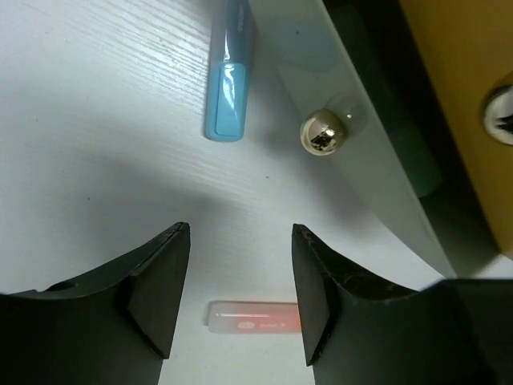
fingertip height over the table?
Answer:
roughly 7.0 centimetres
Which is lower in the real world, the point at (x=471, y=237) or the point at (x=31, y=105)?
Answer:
the point at (x=31, y=105)
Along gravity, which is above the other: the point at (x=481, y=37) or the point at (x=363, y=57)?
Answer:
the point at (x=481, y=37)
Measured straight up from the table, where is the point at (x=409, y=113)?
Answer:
roughly 5.1 centimetres
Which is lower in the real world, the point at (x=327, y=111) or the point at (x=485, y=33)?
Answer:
the point at (x=327, y=111)
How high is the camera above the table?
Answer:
roughly 20.4 centimetres
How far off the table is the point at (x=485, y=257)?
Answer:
roughly 9.2 centimetres
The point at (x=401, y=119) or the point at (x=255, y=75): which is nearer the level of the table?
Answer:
the point at (x=255, y=75)
